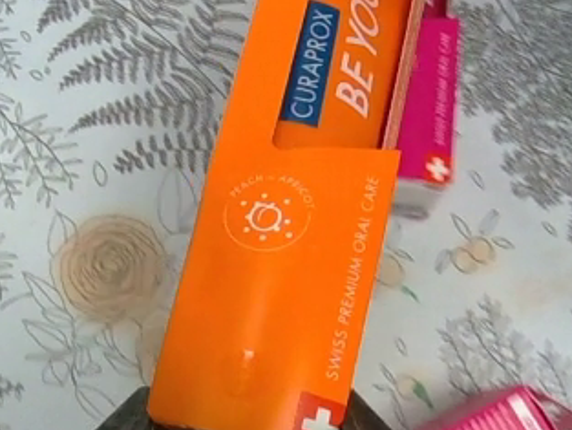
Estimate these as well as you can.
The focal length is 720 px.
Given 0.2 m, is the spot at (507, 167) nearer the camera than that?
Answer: no
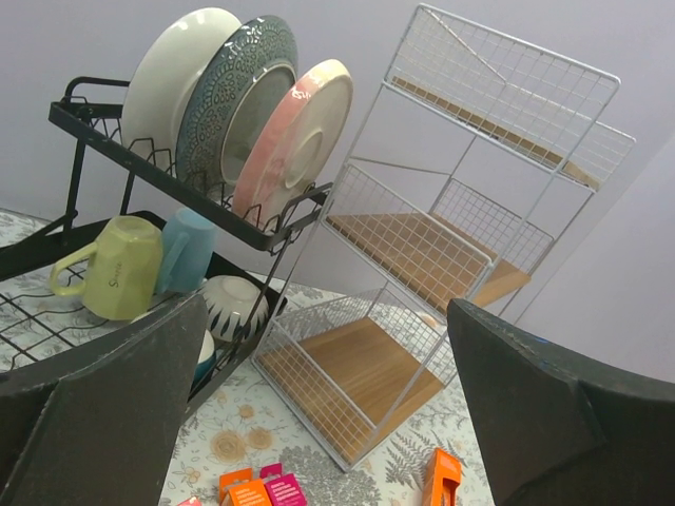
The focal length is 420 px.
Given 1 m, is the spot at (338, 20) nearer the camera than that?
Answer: yes
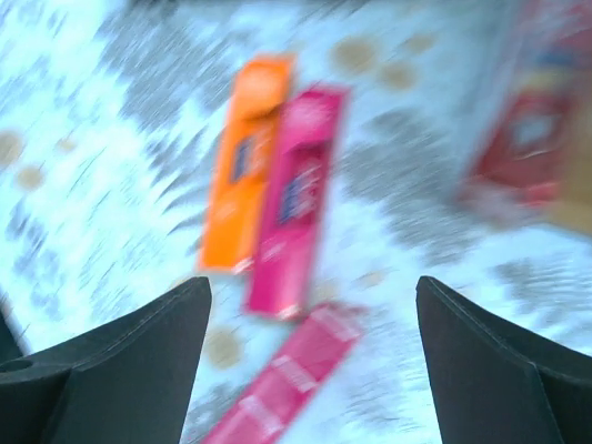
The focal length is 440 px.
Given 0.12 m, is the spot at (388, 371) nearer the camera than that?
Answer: no
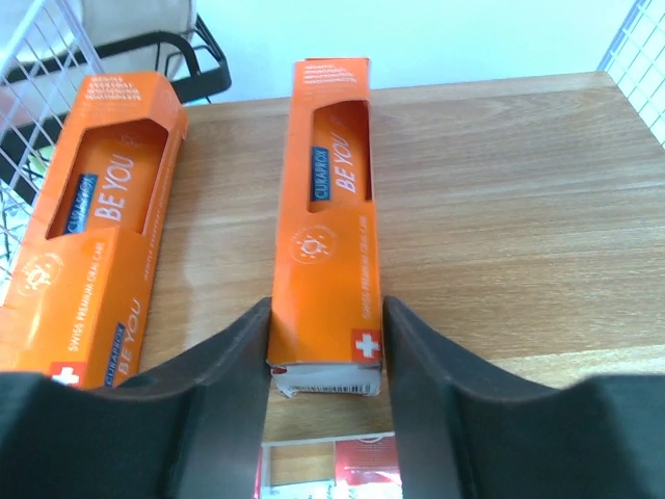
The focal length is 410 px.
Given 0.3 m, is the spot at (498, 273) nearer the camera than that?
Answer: yes
